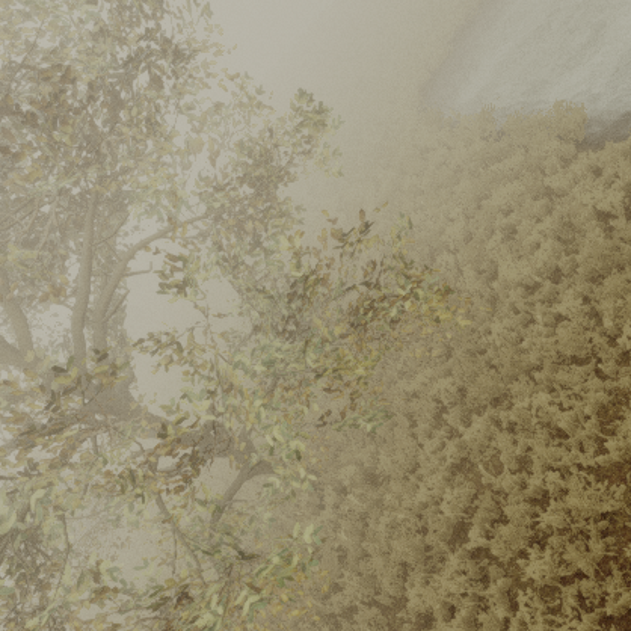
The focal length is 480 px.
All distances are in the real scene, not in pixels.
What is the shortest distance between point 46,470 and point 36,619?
1776 millimetres

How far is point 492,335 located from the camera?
8.42 m

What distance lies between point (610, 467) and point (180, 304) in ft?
91.3

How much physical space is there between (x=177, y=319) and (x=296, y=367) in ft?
74.6

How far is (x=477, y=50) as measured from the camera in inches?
662

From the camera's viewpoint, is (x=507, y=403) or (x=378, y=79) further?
(x=378, y=79)

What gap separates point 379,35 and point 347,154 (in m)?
9.85

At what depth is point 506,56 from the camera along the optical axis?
15078 millimetres

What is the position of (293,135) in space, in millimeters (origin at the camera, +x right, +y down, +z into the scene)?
(-289, -2843, 8200)

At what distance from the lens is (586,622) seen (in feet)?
16.7

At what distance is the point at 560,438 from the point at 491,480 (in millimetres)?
1326

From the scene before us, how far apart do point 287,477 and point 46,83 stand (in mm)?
6577

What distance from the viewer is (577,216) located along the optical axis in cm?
849

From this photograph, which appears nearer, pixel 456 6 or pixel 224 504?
pixel 224 504

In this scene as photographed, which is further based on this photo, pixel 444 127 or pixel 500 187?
pixel 444 127

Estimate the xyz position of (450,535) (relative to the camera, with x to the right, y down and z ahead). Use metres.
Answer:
(2.26, 3.66, 7.49)

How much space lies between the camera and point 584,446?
6.47m

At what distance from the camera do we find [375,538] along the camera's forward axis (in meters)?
7.93

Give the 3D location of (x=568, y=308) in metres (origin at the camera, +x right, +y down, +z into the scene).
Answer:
(4.34, -0.11, 7.86)

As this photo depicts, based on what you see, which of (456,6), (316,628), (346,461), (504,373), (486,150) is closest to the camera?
(504,373)

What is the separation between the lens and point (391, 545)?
743cm

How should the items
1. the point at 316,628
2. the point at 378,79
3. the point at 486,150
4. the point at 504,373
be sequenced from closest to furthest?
the point at 504,373, the point at 316,628, the point at 486,150, the point at 378,79

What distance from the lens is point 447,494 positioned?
7.50 metres
